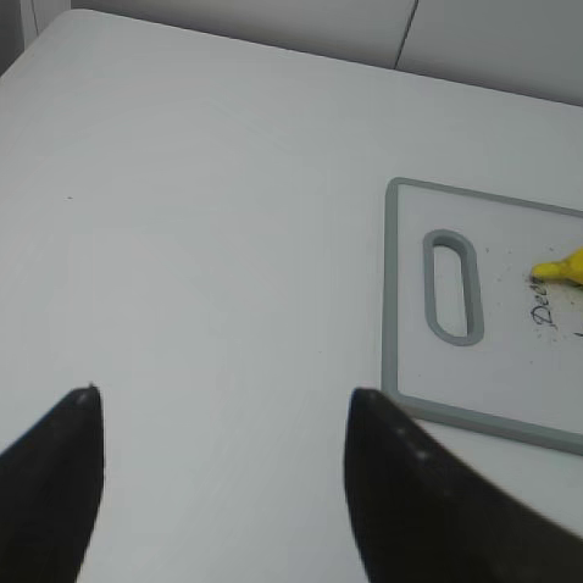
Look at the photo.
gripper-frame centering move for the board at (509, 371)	194 millimetres to the right; 128 millimetres down.
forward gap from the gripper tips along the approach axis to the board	254 millimetres.
